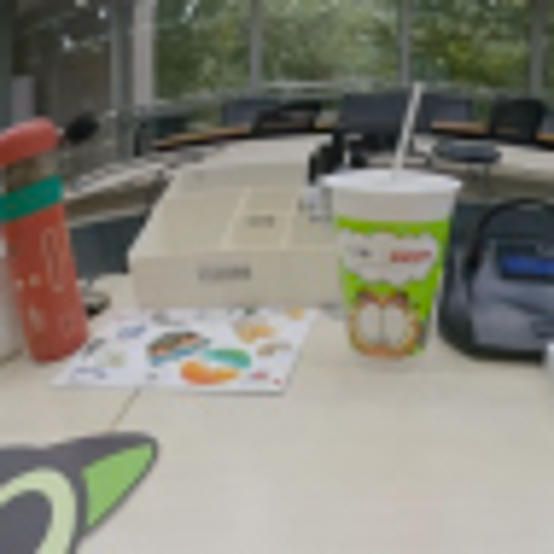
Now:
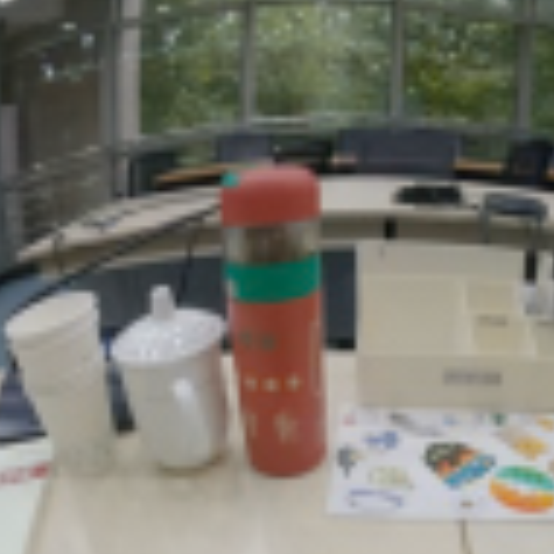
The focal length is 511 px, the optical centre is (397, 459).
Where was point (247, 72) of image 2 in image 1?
[254, 41]
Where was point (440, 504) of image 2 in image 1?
[132, 377]
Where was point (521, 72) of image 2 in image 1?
[534, 41]
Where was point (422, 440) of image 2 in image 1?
[162, 330]
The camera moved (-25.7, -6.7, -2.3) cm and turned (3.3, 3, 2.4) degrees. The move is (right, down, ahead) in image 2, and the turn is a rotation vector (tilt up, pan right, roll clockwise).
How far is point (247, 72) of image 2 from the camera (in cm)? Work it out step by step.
Match in image 1: (254, 41)
Lens distortion: too large to triangulate
Estimated depth ~ 353.3 cm
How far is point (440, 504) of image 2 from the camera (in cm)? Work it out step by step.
Match in image 1: (132, 377)
Lens distortion: too large to triangulate
Estimated depth ~ 37.0 cm
